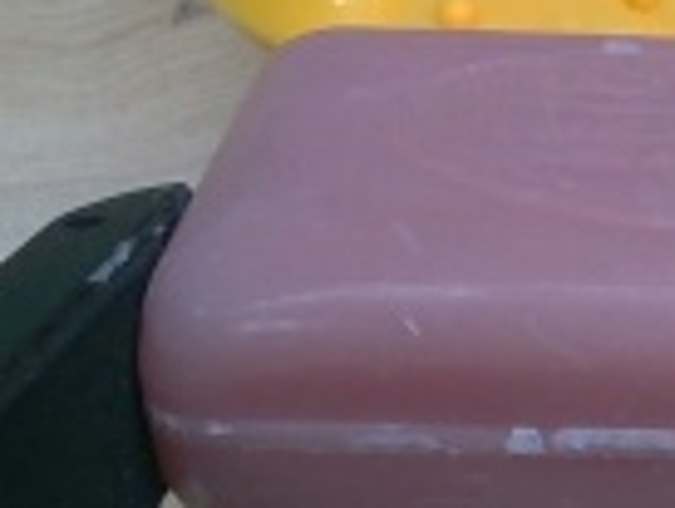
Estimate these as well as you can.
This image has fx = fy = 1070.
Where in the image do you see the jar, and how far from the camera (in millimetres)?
Can't see any jar
